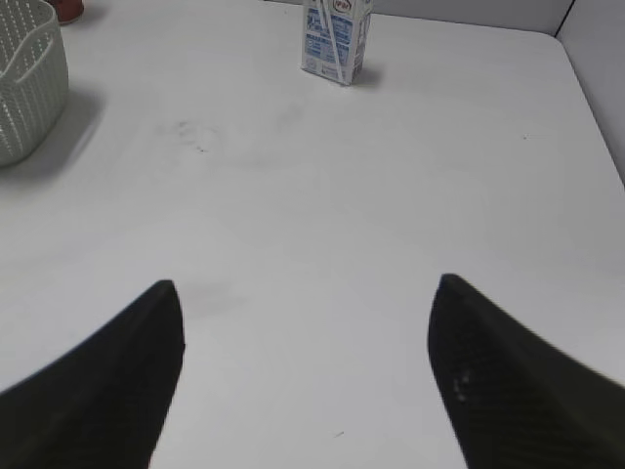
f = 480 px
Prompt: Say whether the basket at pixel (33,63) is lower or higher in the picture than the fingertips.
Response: higher

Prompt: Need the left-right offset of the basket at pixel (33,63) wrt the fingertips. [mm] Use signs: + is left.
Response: 225

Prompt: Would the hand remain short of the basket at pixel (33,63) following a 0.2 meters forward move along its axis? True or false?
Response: true

